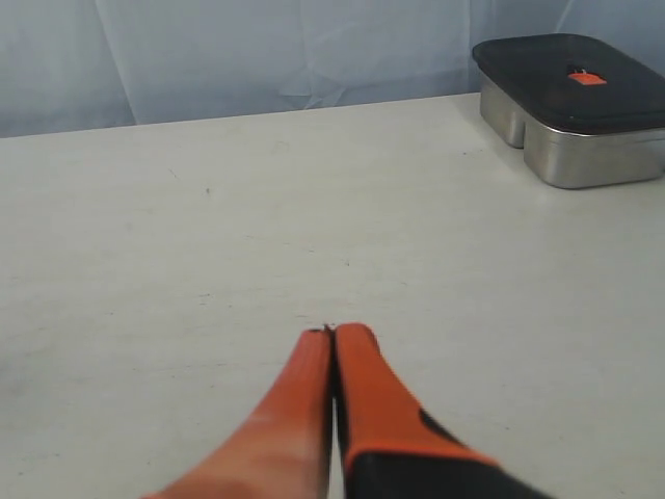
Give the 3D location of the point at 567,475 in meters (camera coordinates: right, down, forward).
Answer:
(0.120, 0.125, 0.262)

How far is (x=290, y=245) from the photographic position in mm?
432

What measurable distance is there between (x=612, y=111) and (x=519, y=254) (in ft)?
0.498

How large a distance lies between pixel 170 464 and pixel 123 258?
0.203 meters

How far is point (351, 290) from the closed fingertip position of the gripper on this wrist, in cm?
26.3

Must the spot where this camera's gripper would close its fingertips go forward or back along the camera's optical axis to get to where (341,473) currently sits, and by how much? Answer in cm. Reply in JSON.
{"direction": "forward", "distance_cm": 15.1}

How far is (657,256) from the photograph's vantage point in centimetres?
39.4

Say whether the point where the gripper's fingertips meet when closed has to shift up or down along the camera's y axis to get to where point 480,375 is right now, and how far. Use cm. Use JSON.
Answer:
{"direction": "down", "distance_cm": 5.6}

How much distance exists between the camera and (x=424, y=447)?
0.070 m

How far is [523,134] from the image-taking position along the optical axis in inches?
20.81

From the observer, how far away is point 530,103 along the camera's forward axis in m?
0.471

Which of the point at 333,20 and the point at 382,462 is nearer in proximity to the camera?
the point at 382,462

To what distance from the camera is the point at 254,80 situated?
2.231 ft

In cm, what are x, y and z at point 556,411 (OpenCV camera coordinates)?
(12.7, 10.3, 29.2)

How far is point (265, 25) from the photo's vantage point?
64.0cm

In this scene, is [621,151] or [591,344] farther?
[621,151]

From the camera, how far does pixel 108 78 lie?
2.168ft

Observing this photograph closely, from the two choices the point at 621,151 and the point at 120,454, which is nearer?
the point at 120,454

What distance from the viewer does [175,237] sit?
17.78 inches

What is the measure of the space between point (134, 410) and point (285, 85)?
1.594ft

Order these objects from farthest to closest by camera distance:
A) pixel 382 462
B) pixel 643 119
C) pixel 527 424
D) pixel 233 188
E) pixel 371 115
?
1. pixel 371 115
2. pixel 233 188
3. pixel 643 119
4. pixel 527 424
5. pixel 382 462

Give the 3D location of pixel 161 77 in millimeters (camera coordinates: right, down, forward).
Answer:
(-219, -196, 667)

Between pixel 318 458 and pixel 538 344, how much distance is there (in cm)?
29.7

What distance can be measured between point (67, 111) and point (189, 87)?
16.5cm

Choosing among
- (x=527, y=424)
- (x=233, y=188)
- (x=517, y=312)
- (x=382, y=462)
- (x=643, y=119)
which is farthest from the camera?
(x=233, y=188)

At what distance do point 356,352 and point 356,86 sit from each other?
0.635 m

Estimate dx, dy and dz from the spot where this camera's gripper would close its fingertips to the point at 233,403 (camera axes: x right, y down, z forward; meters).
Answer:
(-0.060, 0.071, 0.189)
